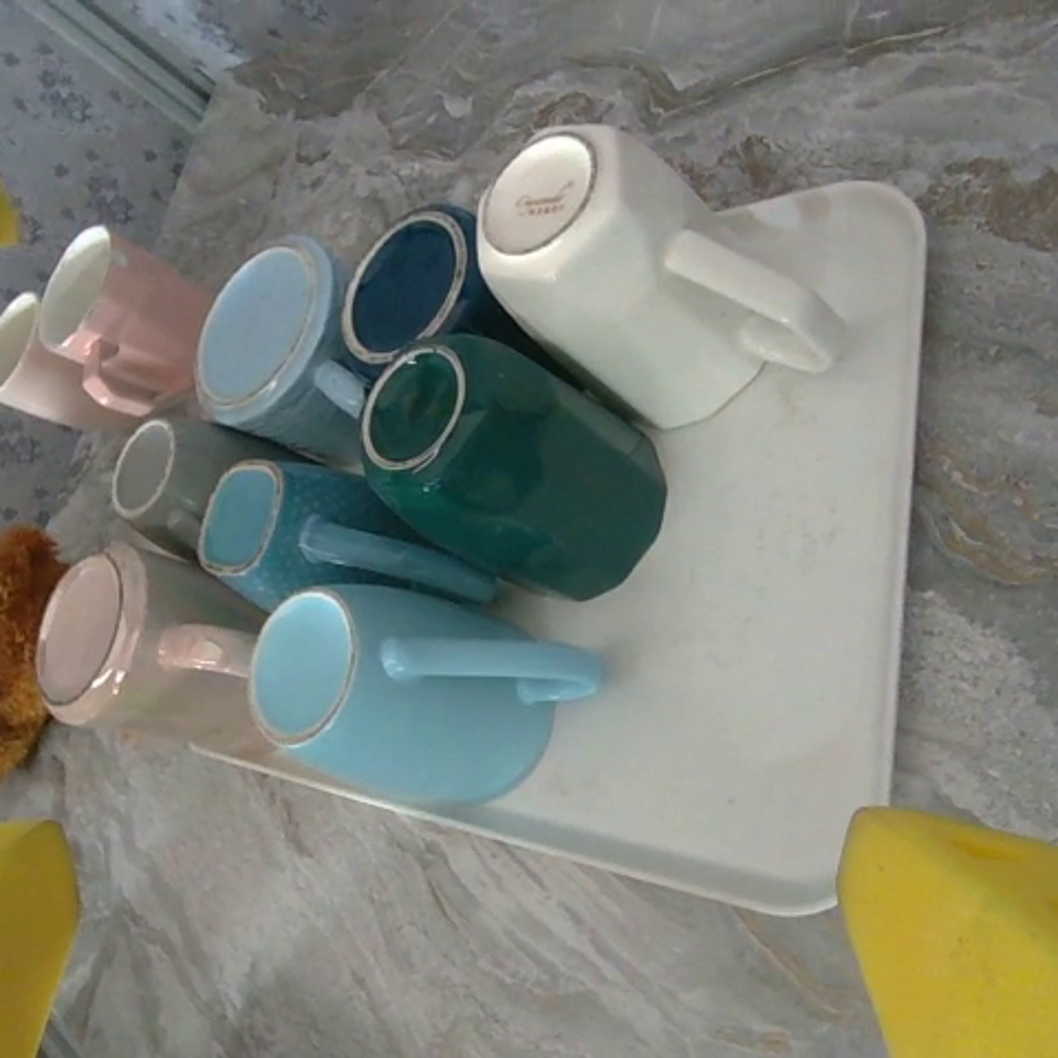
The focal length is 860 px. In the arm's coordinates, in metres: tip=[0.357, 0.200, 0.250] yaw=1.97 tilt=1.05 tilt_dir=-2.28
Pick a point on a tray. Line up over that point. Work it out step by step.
Tray: at (726, 754)
Spot straight below the gripper: (931, 901)
Gap right in the image ≈ -0.054 m
Gap up in the image ≈ 0.051 m
Image right, in the arm's axes = (cos(yaw), sin(yaw)) = (cos(1.97), sin(1.97)) = (-0.389, 0.921)
Image up, in the arm's axes = (-sin(yaw), cos(yaw)) = (-0.921, -0.389)
Move = gap right * image right + gap up * image up = -0.054 * (-0.389, 0.921) + 0.051 * (-0.921, -0.389) = (-0.026, -0.070) m
New position = tip + move = (0.357, 0.200) + (-0.026, -0.070) = (0.331, 0.130) m
Distance to move = sqrt((-0.026)^2 + (-0.070)^2) = 0.075 m
Already lined up (within 0.02 m)? 0.075 >= 0.02, so no
